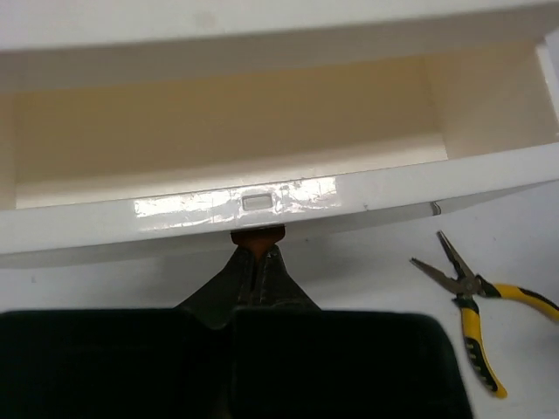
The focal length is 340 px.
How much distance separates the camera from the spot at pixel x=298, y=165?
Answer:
It's 0.184 m away.
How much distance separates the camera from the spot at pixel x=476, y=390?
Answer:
It's 0.326 m away.
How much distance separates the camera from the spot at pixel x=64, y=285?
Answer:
It's 0.312 m away.
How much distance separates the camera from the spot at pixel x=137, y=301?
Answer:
It's 0.315 m away.
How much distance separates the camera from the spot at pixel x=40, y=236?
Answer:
It's 0.099 m away.
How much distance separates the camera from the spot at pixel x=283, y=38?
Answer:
It's 0.105 m away.
